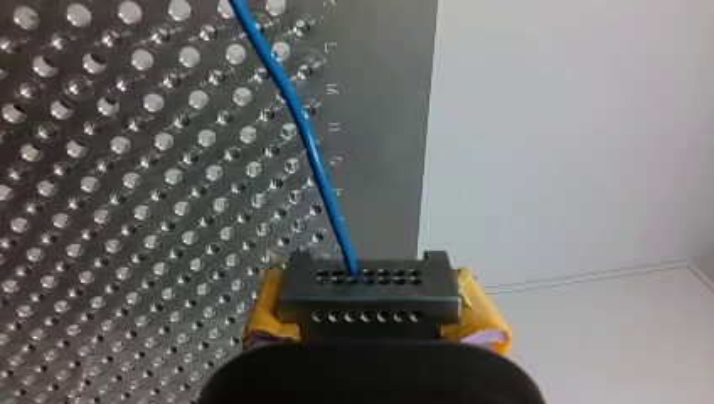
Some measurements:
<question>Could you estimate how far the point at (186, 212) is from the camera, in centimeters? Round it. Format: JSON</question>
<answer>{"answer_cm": 27}</answer>
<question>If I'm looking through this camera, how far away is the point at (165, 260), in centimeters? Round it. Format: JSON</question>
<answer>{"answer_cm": 29}</answer>
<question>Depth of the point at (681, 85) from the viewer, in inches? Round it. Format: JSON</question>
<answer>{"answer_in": 42}</answer>
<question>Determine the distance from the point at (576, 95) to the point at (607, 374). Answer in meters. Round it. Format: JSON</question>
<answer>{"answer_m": 0.61}</answer>
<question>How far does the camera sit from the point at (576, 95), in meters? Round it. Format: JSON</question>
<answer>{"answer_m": 1.03}</answer>
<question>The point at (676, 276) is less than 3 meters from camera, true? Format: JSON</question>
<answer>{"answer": true}</answer>
